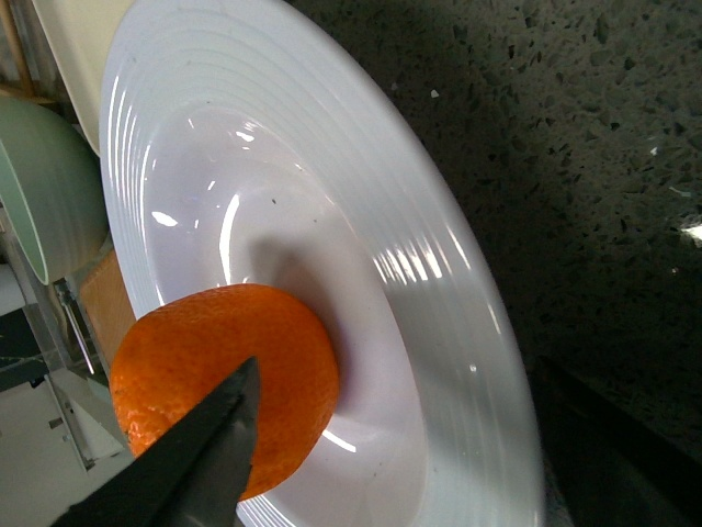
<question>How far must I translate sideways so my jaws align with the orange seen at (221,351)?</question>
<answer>5cm to the left</answer>
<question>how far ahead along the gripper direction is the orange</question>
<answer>2cm</answer>
